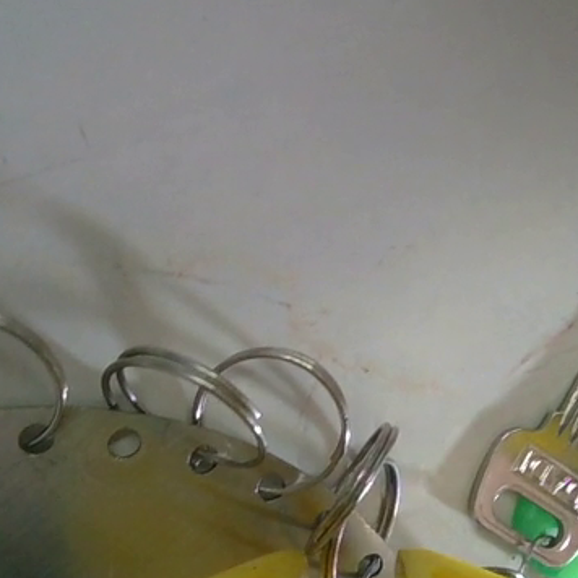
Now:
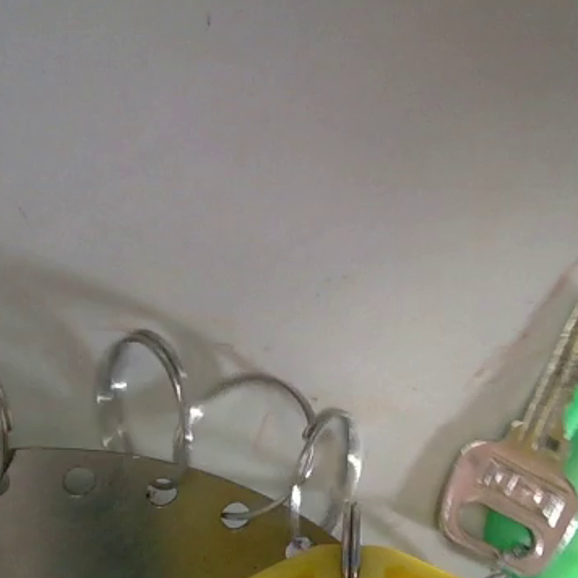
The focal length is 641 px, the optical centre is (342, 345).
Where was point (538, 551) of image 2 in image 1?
[565, 542]
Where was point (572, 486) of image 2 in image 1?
out of view
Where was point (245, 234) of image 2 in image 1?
[316, 189]
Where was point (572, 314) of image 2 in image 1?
out of view
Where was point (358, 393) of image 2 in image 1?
[409, 368]
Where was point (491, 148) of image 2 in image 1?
[560, 134]
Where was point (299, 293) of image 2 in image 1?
[363, 257]
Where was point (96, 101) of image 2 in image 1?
[177, 24]
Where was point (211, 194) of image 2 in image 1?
[287, 141]
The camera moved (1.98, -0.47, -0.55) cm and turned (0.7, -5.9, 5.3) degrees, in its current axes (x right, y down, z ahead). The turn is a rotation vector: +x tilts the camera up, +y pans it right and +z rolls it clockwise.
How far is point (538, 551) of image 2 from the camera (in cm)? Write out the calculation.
Same point in image 1: (565, 542)
Lens distortion: small
Corrected for the turn = (565, 542) rotated by (-0.7, 5.9, -5.3) degrees = (662, 534)
Disparity in x = 662 - 538 = 124 px
Pixels from centre = 662 - 342 = 320 px
Depth = (focal length * move right - pixels from centre * move ahead) / disparity = (641 * 1.98 - 320 * (-0.55)) / 124 = (1269.18 - (-176)) / 124 = 1445.18 / 124 = 11.7 cm
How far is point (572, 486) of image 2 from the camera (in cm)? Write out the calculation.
Same point in image 1: out of view, so can't triangulate
Depth ~ 11.7 cm
